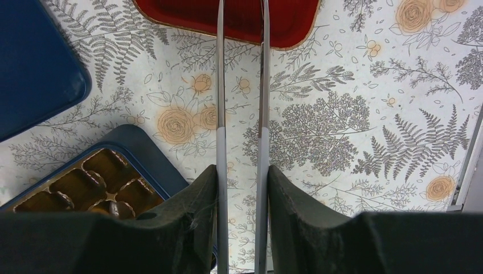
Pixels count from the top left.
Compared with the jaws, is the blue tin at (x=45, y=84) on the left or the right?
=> Left
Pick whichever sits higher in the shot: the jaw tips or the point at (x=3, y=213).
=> The jaw tips
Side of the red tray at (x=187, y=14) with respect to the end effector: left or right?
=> Left
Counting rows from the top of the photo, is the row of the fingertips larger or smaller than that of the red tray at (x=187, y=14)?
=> Larger
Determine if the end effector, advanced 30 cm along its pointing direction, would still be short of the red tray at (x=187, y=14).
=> No
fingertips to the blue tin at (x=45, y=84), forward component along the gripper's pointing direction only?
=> About 4.6 in
